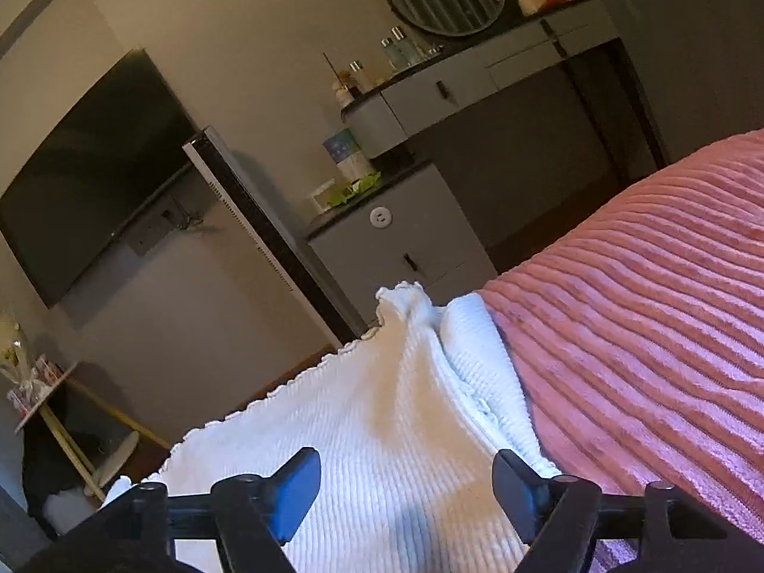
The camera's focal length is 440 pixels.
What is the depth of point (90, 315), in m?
1.565
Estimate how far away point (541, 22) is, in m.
0.943
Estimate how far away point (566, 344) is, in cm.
22.9
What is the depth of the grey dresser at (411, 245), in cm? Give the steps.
Actual size ≈ 39.5 cm
Edge pixels: (338, 284), (464, 217)
Apparent size = √((464 − 338)² + (284 − 217)²) = 143 px
Depth = focal length × actual size ÷ apparent size = 440 × 39.5 ÷ 143 = 121.5 cm
